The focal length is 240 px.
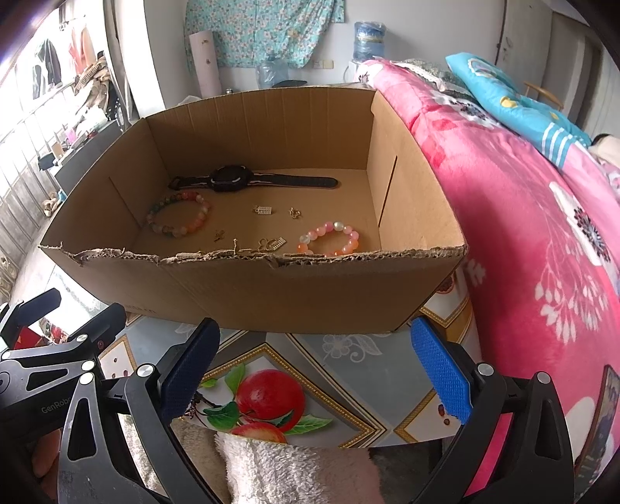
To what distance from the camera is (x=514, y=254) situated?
200 mm

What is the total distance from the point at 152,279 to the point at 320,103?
241mm

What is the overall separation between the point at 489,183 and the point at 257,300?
0.319 metres

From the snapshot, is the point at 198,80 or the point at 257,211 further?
the point at 198,80

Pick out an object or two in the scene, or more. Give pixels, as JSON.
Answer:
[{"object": "pink blanket", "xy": [543, 233]}]

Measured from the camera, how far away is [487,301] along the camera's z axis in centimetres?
21.9

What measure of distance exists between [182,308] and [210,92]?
2163mm

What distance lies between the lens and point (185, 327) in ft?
0.602

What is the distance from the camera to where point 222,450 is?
4.95 inches

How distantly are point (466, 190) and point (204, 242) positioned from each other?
339 millimetres

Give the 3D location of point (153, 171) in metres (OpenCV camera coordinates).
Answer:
(-0.230, -0.118, 0.262)

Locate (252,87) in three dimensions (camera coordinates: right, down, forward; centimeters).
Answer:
(-57.5, -150.9, 170.0)

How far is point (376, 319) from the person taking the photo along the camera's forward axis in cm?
15.0

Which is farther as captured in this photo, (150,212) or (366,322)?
(150,212)

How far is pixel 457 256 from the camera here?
0.089 m

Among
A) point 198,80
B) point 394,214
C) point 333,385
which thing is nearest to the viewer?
point 333,385

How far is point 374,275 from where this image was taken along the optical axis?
9.9 cm

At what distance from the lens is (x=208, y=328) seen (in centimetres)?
9.3
